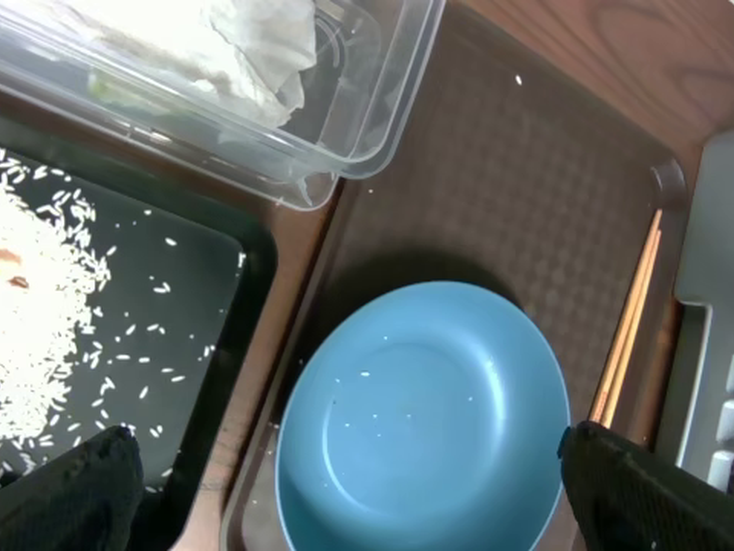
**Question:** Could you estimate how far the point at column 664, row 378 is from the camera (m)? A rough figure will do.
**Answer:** 0.44 m

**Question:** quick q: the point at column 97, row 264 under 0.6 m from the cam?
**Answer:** yes

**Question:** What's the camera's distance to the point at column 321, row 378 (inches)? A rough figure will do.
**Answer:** 12 in

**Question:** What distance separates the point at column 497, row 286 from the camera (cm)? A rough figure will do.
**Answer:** 37 cm

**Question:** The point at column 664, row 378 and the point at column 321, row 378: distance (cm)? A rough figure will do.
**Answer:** 33 cm

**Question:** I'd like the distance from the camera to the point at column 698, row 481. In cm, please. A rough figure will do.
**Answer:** 7 cm

